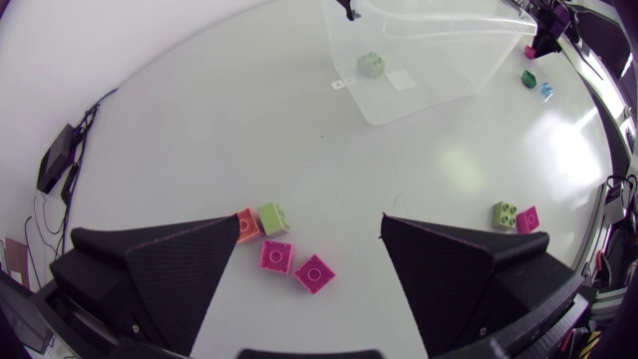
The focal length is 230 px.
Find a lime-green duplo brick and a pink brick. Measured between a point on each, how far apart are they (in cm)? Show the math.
Lime-green duplo brick: at (271, 213), depth: about 22.8 cm
Pink brick: at (313, 274), depth: about 20.8 cm
Offset across the image: about 7.4 cm
Depth offset = 22.8 - 20.8 = 2.0 cm
Straight-line distance = sqrt(offset across the image^2 + depth offset^2) = sqrt(7.4^2 + 2.0^2) = 7.7 cm
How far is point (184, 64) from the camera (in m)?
0.411
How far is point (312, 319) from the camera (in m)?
0.204
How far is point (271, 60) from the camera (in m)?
0.371
